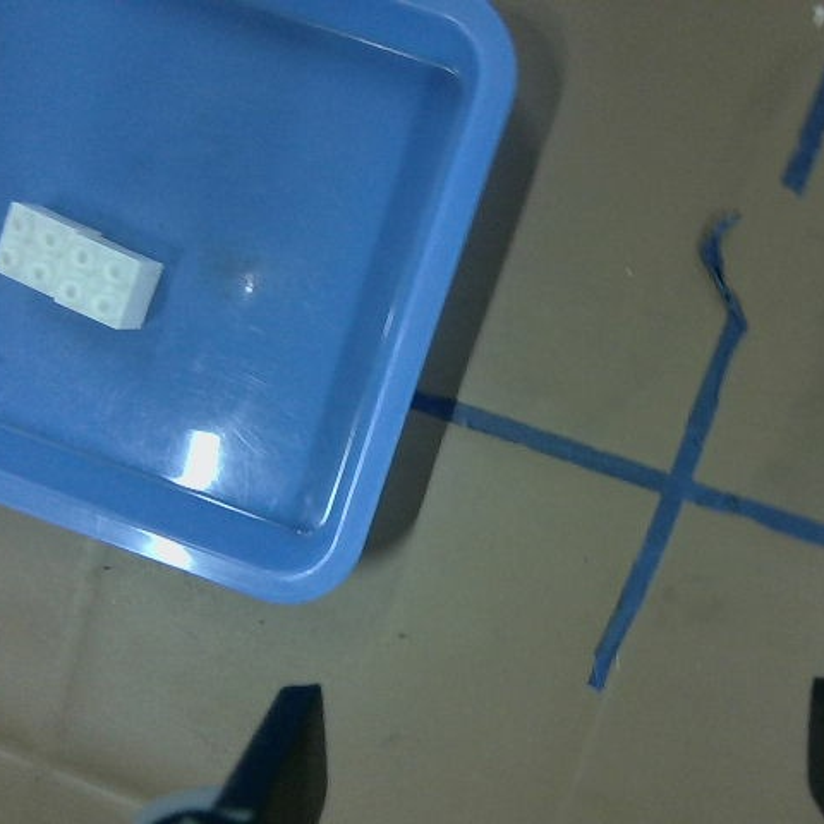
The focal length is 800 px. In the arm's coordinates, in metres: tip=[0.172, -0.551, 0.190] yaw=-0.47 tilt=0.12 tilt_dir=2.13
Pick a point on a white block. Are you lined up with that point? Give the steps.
White block: at (55, 256)
Spot straight below the gripper: (577, 519)
Offset right in the picture ≈ -0.224 m
Offset up in the picture ≈ 0.121 m
Picture right, in the arm's axes = (cos(yaw), sin(yaw)) = (cos(-0.47), sin(-0.47)) = (0.892, -0.453)
Picture up, in the arm's axes = (-sin(yaw), cos(yaw)) = (0.453, 0.892)
Move = offset right × picture right + offset up × picture up = -0.224 × (0.892, -0.453) + 0.121 × (0.453, 0.892) = (-0.145, 0.209) m
Target = tip + move = (0.172, -0.551) + (-0.145, 0.209) = (0.027, -0.342) m
Distance to move = √((-0.145)² + 0.209²) = 0.254 m
Lined up (within 0.02 m)? 0.254 ≥ 0.02, so no
